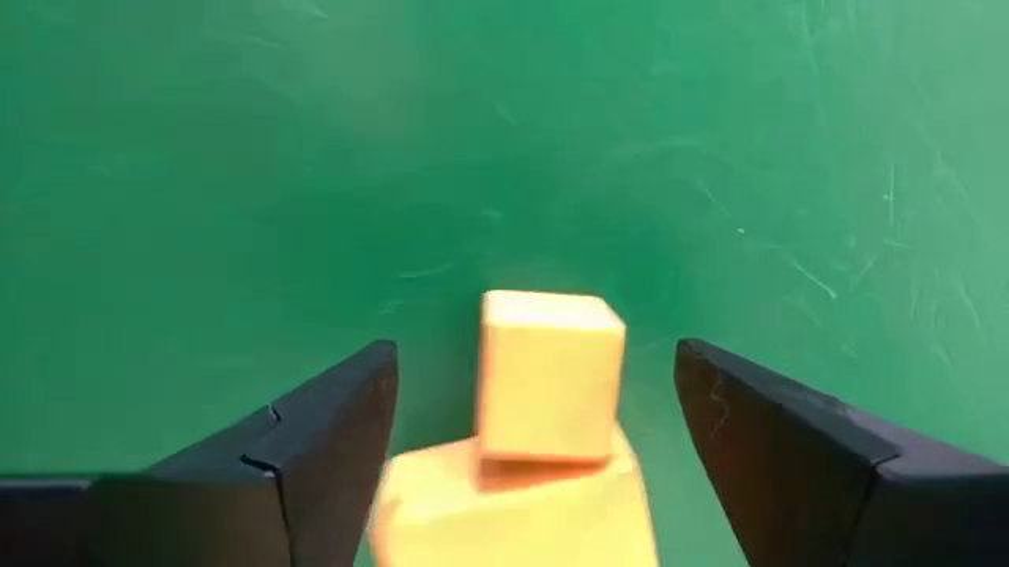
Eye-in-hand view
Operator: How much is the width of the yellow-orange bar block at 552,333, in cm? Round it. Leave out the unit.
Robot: 3
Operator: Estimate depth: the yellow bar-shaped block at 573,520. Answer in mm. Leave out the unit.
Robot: 118
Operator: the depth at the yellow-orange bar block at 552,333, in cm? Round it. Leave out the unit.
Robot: 11
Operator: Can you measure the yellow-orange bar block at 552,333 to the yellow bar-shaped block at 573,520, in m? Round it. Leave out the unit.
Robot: 0.05
